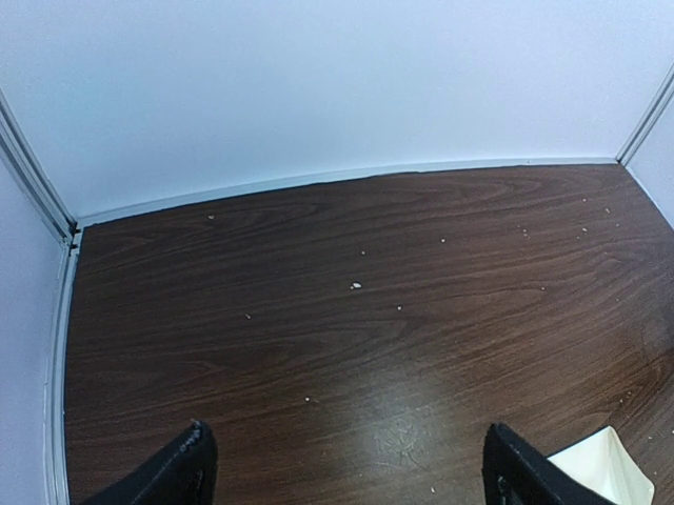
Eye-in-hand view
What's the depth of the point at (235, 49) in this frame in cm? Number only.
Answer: 34.0
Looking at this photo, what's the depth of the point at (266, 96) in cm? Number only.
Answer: 40.0
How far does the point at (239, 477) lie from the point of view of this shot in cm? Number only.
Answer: 27.8
